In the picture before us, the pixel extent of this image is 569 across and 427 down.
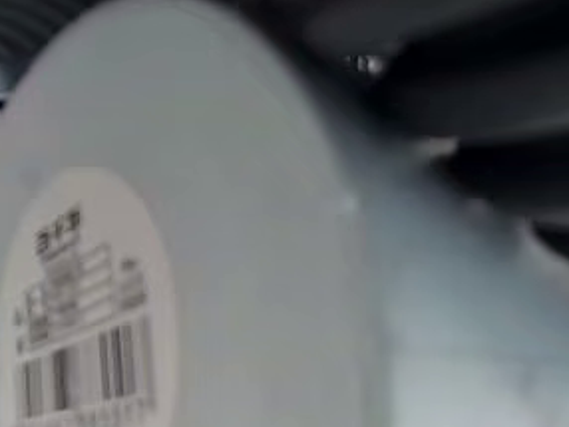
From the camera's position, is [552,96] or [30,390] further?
[30,390]

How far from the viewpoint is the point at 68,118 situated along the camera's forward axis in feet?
0.253

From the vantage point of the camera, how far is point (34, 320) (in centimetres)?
7.7

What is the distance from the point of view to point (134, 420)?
6.4 cm

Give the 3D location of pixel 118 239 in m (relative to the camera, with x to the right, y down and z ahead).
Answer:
(-0.019, 0.003, 0.069)

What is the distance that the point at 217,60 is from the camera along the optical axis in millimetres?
63

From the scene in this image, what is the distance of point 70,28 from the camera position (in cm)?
7.9

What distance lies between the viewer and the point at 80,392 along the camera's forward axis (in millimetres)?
70

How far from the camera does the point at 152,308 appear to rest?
0.065 metres

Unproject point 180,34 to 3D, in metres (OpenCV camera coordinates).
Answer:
(-0.011, -0.019, 0.067)

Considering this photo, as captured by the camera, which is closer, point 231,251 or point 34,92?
point 231,251

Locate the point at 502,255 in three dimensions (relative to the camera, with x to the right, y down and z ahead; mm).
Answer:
(22, 4, 61)

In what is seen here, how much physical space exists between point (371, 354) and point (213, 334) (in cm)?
1.8

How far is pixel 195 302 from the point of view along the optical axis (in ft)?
0.200

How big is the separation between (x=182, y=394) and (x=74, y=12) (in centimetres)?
4.9

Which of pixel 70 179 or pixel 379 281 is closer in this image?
pixel 379 281

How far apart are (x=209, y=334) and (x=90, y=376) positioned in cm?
2.0

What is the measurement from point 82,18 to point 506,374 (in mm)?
64

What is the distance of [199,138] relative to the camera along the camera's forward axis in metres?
0.064

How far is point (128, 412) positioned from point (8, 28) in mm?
52
